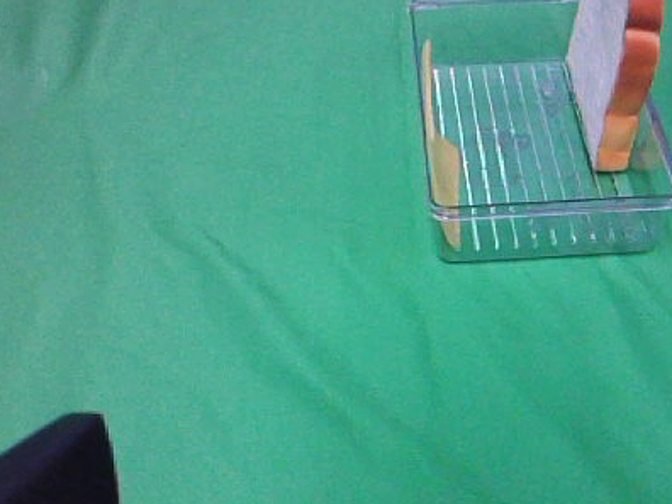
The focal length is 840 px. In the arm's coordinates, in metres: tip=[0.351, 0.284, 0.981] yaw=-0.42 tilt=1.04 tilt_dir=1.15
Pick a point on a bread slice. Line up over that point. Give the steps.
Bread slice: pixel (623, 2)
Spot straight below the gripper: below the image
Error right in the image ≈ 0.101 m
Error up in the image ≈ 0.318 m
Image right, in the arm's axes = (cos(yaw), sin(yaw)) = (cos(-0.42), sin(-0.42)) = (0.913, -0.408)
Image up, in the arm's axes = (-sin(yaw), cos(yaw)) = (0.408, 0.913)
Move = error right · image right + error up · image up = 0.101 · (0.913, -0.408) + 0.318 · (0.408, 0.913) = (0.222, 0.249) m
New position = tip + move = (0.351, 0.284) + (0.222, 0.249) = (0.573, 0.533) m
Distance to move = √(0.222² + 0.249²) = 0.334 m
Already lined up (within 0.02 m)? 0.334 ≥ 0.02, so no
